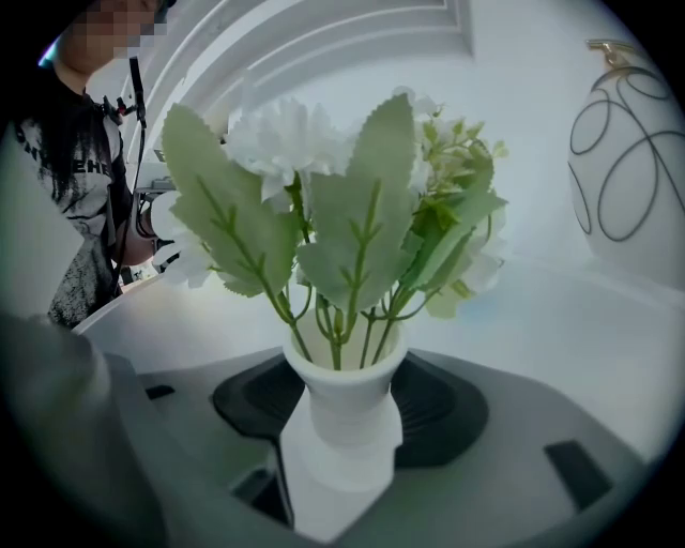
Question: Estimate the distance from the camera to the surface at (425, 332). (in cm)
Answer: Roughly 32.2cm.

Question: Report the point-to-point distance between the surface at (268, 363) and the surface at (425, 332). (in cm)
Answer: Around 34.1cm.

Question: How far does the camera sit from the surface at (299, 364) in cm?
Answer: 6.7cm or so.

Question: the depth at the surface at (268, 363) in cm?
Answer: The depth is 6.8cm.

